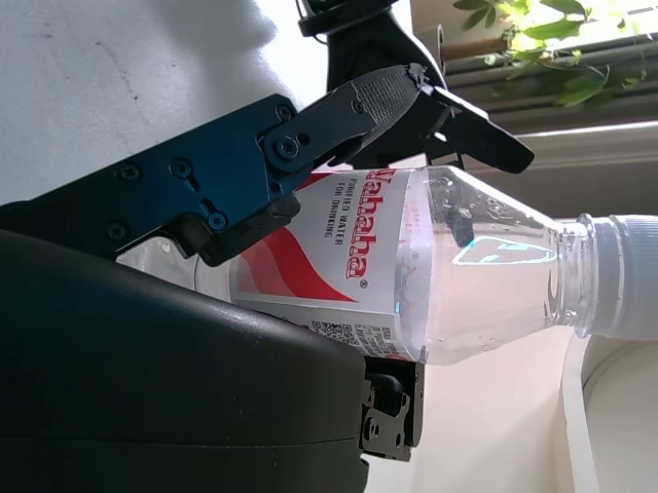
<question>Find the distance between the spot at pixel (25, 77) and the camera. Use m. Round it. Answer in a sentence.</question>
<answer>I'd say 0.12 m.</answer>
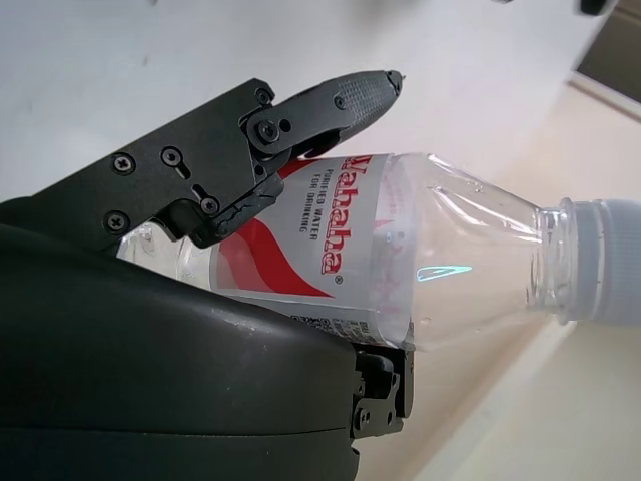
<question>Find the distance between the spot at pixel (192, 35) and the camera. Use m. Round it. Answer in a sentence.</question>
<answer>I'd say 0.18 m.</answer>
